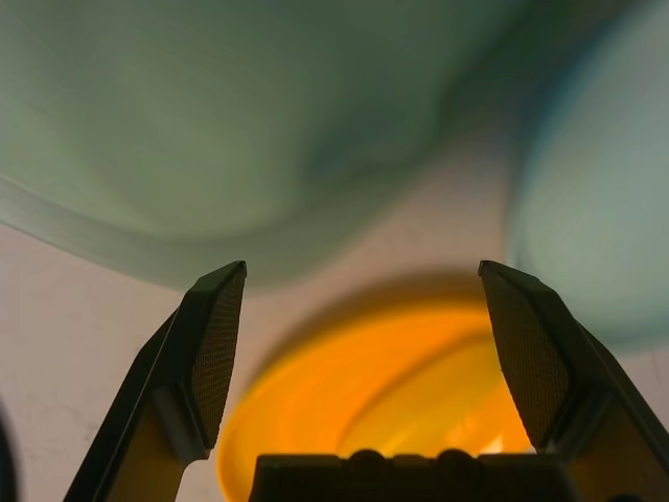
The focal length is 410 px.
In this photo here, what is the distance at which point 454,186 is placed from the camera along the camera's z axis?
0.181 metres

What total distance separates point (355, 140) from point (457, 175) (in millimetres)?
49

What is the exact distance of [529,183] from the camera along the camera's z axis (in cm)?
18.5

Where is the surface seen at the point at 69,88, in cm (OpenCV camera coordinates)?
(-8.7, -5.4, 13.7)

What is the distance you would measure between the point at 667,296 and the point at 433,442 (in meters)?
0.161

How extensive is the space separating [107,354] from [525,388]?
7.33 inches

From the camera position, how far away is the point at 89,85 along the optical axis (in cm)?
13.7

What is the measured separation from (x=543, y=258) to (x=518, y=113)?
0.079 m

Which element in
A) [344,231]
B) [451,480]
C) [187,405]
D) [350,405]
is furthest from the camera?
[350,405]

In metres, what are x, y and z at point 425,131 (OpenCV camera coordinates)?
(0.039, -0.048, 0.165)

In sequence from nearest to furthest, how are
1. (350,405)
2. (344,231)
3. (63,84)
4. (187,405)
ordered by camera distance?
(187,405) → (63,84) → (344,231) → (350,405)

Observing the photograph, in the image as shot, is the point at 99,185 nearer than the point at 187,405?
No

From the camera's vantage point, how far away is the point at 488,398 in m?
0.239

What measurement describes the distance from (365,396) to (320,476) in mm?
180

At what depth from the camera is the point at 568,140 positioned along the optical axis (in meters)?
0.176

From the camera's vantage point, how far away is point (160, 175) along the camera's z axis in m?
0.158

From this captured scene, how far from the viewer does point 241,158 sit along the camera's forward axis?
159mm

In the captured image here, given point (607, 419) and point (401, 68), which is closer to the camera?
point (607, 419)

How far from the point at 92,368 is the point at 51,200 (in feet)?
0.300

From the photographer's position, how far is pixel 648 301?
23.5 centimetres

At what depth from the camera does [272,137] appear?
15.7 centimetres

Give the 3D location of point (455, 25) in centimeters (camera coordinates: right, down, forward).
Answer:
(4.5, -8.1, 14.6)

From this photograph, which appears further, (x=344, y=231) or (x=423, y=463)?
(x=344, y=231)
